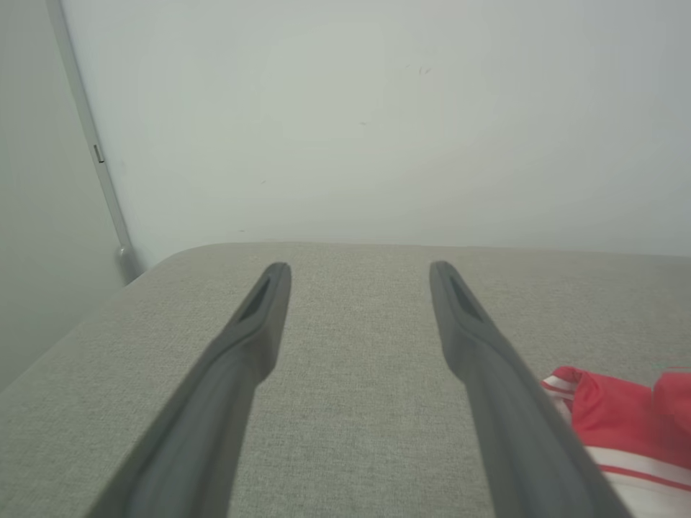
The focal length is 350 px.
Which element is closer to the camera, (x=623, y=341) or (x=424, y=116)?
(x=623, y=341)

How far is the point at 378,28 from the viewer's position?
58.0 cm

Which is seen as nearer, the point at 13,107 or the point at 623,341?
the point at 623,341

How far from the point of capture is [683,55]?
1.711ft

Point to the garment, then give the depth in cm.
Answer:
(623, 421), 22.0 cm

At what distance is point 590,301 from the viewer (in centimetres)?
36.9

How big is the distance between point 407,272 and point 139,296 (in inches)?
12.85

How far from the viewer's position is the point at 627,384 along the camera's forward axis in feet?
0.79

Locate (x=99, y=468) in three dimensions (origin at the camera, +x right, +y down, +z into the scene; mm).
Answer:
(-164, 140, 245)

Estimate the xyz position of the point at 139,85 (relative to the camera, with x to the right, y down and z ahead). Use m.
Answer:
(-0.393, -0.331, 0.682)

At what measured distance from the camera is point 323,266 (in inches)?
18.67

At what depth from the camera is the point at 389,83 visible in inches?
24.26

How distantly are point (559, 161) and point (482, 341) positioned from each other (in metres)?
0.70

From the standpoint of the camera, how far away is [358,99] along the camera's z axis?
0.64 m

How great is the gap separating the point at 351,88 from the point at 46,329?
0.70m

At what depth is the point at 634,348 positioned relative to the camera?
0.30m

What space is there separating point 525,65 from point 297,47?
39.8 centimetres
